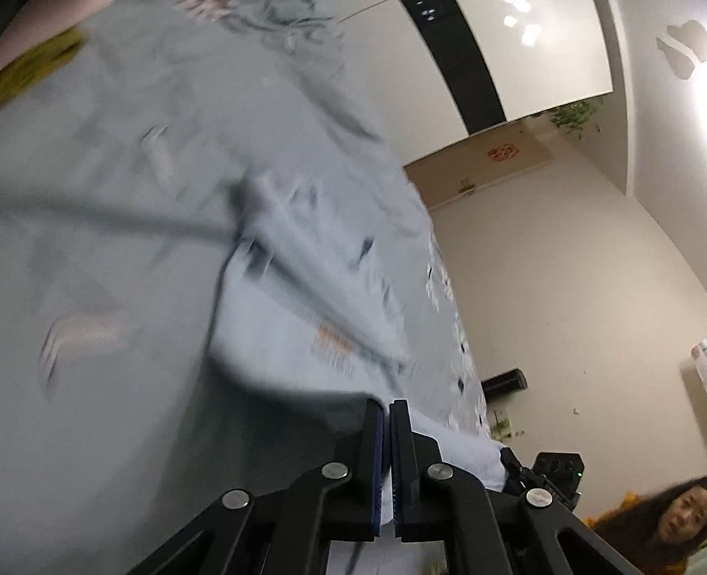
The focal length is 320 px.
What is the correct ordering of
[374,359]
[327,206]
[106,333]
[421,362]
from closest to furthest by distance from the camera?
[106,333], [374,359], [327,206], [421,362]

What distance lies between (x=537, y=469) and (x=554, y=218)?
265.1 cm

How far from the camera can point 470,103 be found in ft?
5.410

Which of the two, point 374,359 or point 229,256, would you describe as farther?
point 374,359

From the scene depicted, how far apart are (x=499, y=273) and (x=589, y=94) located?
1.657 meters

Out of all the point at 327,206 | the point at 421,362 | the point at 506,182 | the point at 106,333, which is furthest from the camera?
the point at 506,182

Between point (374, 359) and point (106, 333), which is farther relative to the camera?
point (374, 359)

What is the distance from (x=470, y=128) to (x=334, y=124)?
1.464 metres

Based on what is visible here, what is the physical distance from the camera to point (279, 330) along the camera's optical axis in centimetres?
29.7

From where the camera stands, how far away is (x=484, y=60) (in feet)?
4.630

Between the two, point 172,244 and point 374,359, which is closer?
point 172,244

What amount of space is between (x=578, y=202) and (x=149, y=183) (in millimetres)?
3124

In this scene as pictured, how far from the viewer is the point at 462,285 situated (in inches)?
101.54

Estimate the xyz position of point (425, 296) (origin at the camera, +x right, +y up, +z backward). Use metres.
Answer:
(0.193, -0.024, -0.838)

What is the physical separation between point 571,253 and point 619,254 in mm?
430

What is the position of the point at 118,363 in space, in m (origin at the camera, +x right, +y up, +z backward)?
(-0.145, -0.041, -0.153)

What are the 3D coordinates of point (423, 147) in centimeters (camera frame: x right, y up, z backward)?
(43.7, 92.1, -190.7)

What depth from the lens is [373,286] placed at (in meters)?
0.557

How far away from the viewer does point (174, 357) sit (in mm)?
193

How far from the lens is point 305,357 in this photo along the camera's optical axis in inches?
12.22

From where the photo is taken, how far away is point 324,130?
67.6 centimetres

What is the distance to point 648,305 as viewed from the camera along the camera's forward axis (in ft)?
5.226

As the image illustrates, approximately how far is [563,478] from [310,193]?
0.578 meters
